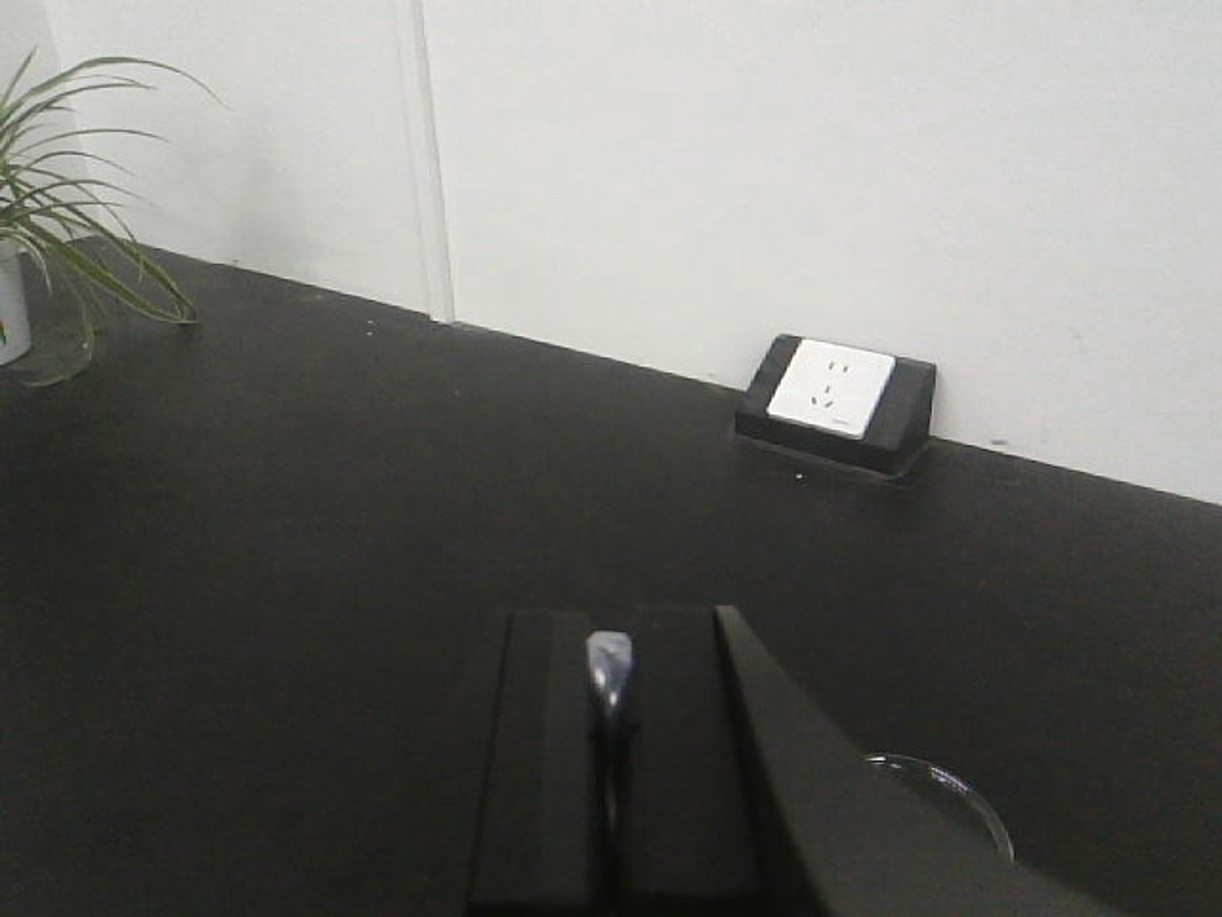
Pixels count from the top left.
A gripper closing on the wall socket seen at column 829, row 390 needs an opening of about 8.5 centimeters.
